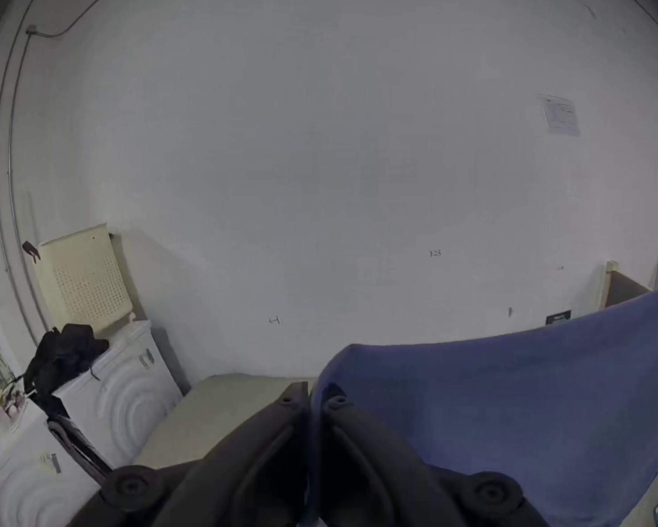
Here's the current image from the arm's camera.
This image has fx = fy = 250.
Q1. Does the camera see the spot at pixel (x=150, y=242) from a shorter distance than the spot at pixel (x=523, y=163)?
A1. no

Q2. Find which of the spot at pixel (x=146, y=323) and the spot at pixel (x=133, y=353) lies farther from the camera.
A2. spot at pixel (x=146, y=323)

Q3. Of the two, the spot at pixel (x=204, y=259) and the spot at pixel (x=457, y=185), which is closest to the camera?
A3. spot at pixel (x=457, y=185)

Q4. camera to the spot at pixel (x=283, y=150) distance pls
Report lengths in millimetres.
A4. 794

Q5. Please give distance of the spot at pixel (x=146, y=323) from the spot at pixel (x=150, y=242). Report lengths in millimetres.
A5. 369

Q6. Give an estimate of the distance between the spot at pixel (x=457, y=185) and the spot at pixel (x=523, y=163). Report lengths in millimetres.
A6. 303

